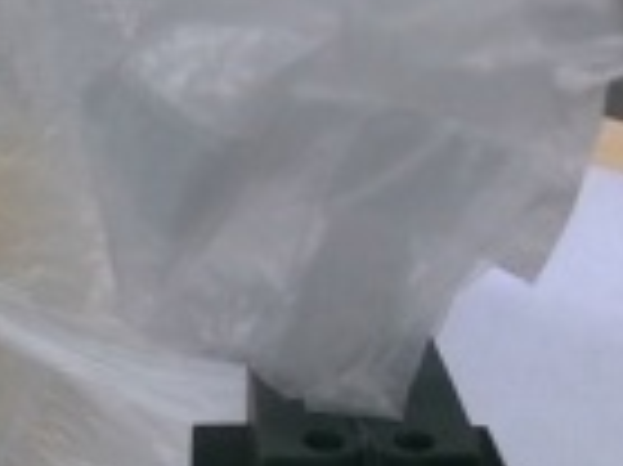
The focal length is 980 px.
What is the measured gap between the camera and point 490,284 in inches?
12.94

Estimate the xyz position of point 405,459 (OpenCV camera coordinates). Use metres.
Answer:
(0.008, 0.019, 0.081)

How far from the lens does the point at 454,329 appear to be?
1.023ft

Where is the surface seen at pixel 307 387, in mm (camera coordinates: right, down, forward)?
(-1, 16, 101)

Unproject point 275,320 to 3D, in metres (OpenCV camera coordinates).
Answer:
(-0.004, 0.010, 0.114)

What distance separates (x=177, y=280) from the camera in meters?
0.123

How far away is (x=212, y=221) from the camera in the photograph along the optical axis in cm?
11.7

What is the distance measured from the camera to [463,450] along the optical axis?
0.082 meters

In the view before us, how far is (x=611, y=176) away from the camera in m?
0.375

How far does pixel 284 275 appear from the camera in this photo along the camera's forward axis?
0.373ft

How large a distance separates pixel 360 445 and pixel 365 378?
16 mm

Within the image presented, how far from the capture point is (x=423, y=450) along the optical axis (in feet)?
0.277

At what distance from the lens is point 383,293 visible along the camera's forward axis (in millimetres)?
110
